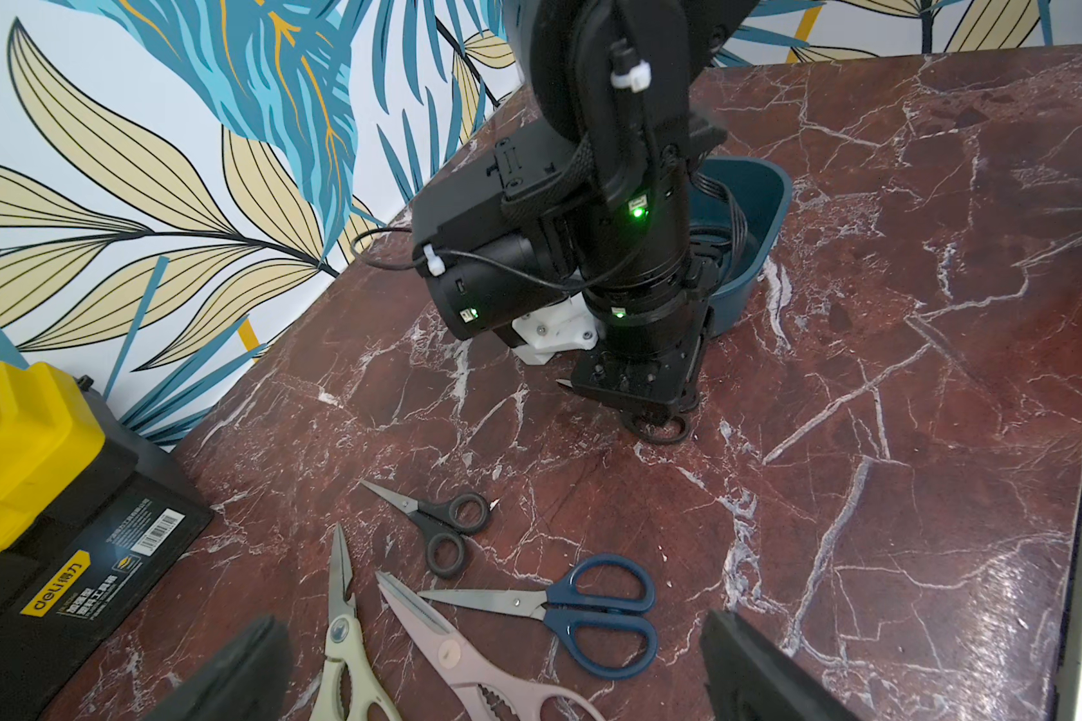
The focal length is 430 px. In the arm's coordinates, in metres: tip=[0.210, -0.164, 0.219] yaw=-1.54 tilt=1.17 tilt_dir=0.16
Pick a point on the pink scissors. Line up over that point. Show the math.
Pink scissors: pixel (472, 662)
Where the gripper would land: (607, 708)
Error right in the picture ~ -0.082 m
Error up in the picture ~ 0.026 m
Picture right, in the arm's axes = (cos(yaw), sin(yaw)) = (cos(-1.54), sin(-1.54)) = (0.031, -1.000)
Picture up, in the arm's axes = (-sin(yaw), cos(yaw)) = (1.000, 0.031)
Move = error right * picture right + error up * picture up = -0.082 * (0.031, -1.000) + 0.026 * (1.000, 0.031) = (0.023, 0.083) m
New position = tip + move = (0.210, -0.164) + (0.023, 0.083) = (0.233, -0.081) m
Distance to move = sqrt(0.023**2 + 0.083**2) = 0.086 m
Lined up to begin with (within 0.02 m)? 0.086 >= 0.02, so no
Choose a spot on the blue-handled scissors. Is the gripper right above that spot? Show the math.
Blue-handled scissors: pixel (587, 615)
Where the gripper would land: (607, 708)
Error right in the picture ~ -0.004 m
Error up in the picture ~ 0.045 m
Picture right, in the arm's axes = (cos(yaw), sin(yaw)) = (cos(-1.54), sin(-1.54)) = (0.031, -1.000)
Picture up, in the arm's axes = (-sin(yaw), cos(yaw)) = (1.000, 0.031)
Move = error right * picture right + error up * picture up = -0.004 * (0.031, -1.000) + 0.045 * (1.000, 0.031) = (0.045, 0.005) m
New position = tip + move = (0.210, -0.164) + (0.045, 0.005) = (0.255, -0.159) m
Distance to move = sqrt(0.045**2 + 0.005**2) = 0.045 m
Lined up (within 0.02 m)? 0.045 >= 0.02, so no
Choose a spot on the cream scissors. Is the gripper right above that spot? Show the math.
Cream scissors: pixel (341, 667)
Where the gripper would land: (607, 708)
Error right in the picture ~ -0.183 m
Error up in the picture ~ 0.028 m
Picture right, in the arm's axes = (cos(yaw), sin(yaw)) = (cos(-1.54), sin(-1.54)) = (0.031, -1.000)
Picture up, in the arm's axes = (-sin(yaw), cos(yaw)) = (1.000, 0.031)
Move = error right * picture right + error up * picture up = -0.183 * (0.031, -1.000) + 0.028 * (1.000, 0.031) = (0.022, 0.184) m
New position = tip + move = (0.210, -0.164) + (0.022, 0.184) = (0.232, 0.020) m
Distance to move = sqrt(0.022**2 + 0.184**2) = 0.185 m
Lined up (within 0.02 m)? 0.185 >= 0.02, so no
